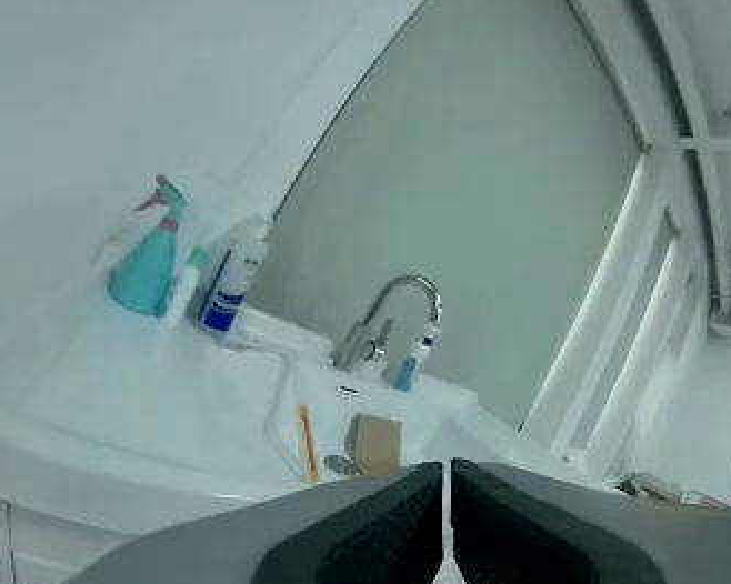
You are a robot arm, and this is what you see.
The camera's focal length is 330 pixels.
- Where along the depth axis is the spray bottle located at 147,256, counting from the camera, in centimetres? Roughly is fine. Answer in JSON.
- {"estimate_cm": 50}
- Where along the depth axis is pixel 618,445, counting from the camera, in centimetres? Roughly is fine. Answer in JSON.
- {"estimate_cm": 192}
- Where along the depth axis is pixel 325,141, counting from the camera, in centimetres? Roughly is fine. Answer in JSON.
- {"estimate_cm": 86}
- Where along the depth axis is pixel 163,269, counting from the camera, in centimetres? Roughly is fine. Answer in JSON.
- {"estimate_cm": 51}
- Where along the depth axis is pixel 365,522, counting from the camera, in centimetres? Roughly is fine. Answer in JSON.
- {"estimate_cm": 7}
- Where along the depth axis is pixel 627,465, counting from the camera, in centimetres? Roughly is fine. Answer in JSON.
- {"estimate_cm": 239}
